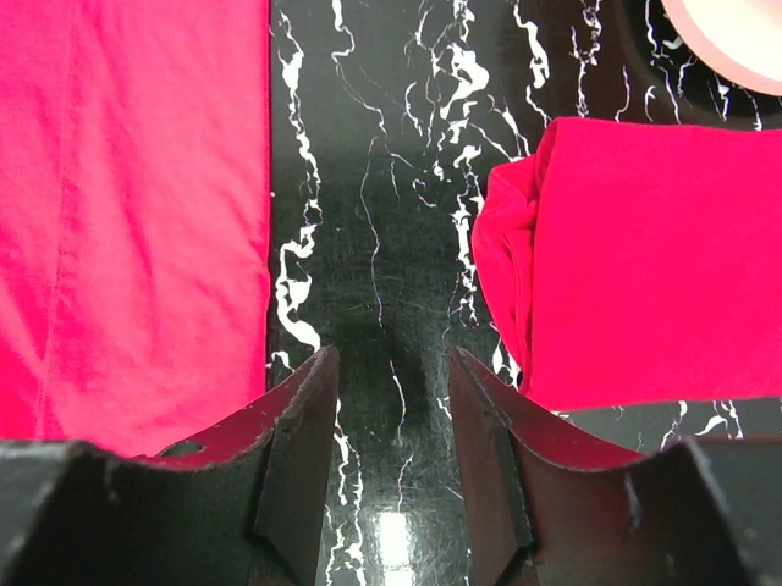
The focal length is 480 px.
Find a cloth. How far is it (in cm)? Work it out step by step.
Location: (628, 243)
Opposite edges: (626, 123), (626, 404)
Size in pixels = 404 - 123 = 281 px
True size ~ 18.0 cm
Distance from the camera = focal length * true size / size in pixels = 480 * 18.0 / 281 = 30.7 cm
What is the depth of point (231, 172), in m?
0.315
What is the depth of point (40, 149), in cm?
30.8
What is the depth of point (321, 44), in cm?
33.9
